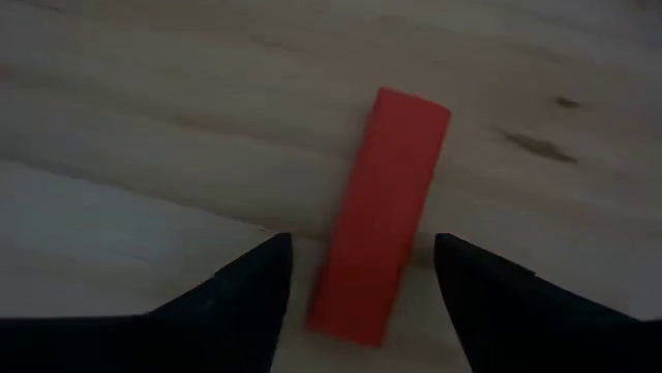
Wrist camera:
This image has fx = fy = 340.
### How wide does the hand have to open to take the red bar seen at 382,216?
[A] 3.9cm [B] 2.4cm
[B]

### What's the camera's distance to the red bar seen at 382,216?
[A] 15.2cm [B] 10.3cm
[B]

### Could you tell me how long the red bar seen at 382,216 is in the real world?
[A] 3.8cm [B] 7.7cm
[B]

